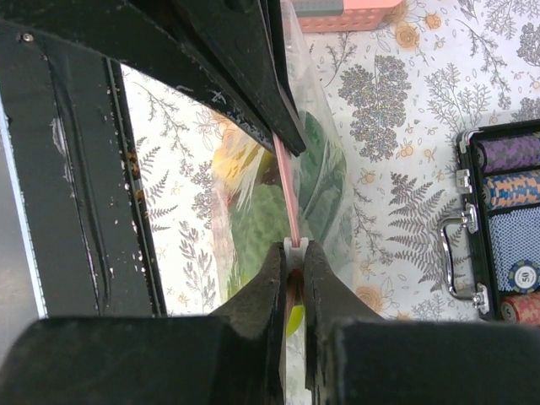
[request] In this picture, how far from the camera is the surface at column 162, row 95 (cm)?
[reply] 44.5
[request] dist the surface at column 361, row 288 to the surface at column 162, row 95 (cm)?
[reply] 33.3
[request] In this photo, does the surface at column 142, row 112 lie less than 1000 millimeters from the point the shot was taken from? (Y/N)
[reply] Y.
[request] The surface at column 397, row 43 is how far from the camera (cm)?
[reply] 44.0
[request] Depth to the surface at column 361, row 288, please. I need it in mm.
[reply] 439
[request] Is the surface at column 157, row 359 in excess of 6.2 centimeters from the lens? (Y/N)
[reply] N.
